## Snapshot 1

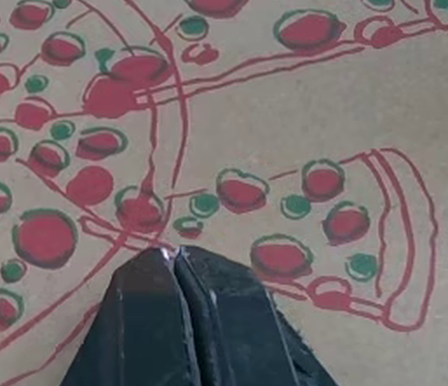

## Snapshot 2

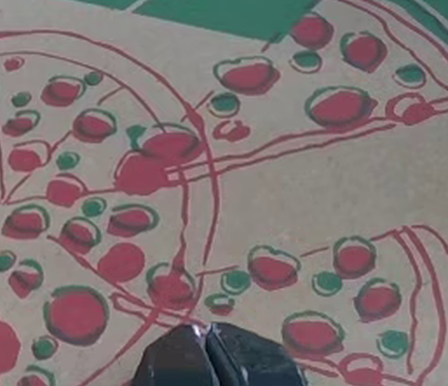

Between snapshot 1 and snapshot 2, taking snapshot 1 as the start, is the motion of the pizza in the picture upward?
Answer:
no
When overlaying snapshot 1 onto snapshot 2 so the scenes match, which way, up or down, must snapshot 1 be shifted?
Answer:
down
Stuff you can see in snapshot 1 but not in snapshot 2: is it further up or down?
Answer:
down
